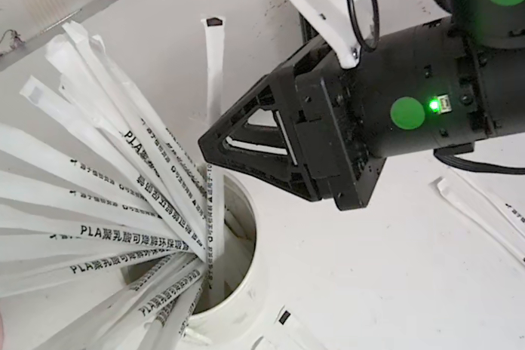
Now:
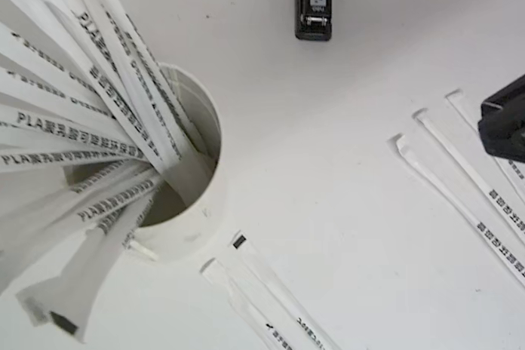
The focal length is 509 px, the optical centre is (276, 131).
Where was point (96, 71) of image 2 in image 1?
[142, 179]
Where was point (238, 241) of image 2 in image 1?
[283, 316]
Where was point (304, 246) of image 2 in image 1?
[346, 313]
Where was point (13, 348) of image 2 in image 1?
out of view
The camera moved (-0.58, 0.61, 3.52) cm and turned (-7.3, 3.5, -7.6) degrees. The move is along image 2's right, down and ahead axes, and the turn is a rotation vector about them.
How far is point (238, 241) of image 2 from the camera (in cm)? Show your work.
Match in image 1: (283, 316)
Lens distortion: small, but non-square pixels can throw off triangulation
Depth by eye ~ 38.1 cm
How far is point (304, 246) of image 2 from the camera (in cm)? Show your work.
Match in image 1: (346, 313)
Lens distortion: small, but non-square pixels can throw off triangulation
Depth by eye ~ 38.5 cm
